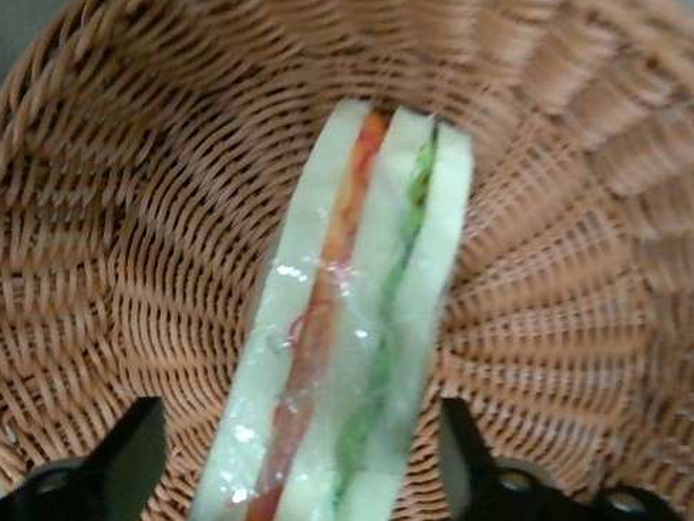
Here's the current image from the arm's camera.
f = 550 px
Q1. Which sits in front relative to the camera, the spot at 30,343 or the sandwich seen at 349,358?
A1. The sandwich seen at 349,358.

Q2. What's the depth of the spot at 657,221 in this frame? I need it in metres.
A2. Approx. 0.178 m.

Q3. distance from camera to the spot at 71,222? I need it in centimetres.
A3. Approx. 21.5 cm.

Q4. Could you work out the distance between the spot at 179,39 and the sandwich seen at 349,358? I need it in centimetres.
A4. Approx. 11.9 cm.

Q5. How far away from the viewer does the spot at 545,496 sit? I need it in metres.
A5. Approx. 0.107 m.

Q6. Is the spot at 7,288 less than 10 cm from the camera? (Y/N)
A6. N.

